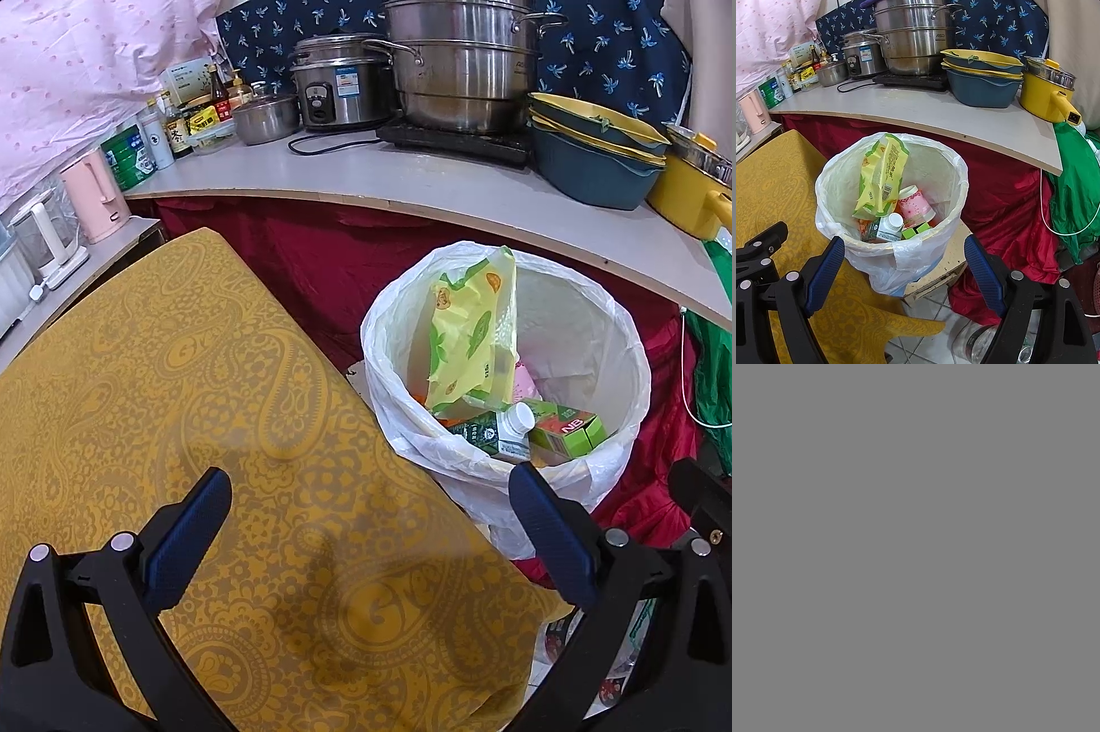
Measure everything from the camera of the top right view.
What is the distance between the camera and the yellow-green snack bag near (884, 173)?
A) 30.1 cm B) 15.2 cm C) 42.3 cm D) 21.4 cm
A) 30.1 cm
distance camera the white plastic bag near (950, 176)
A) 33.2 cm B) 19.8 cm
A) 33.2 cm
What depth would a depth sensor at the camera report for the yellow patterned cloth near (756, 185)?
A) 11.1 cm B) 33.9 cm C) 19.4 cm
B) 33.9 cm
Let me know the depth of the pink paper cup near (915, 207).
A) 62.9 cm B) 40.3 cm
B) 40.3 cm
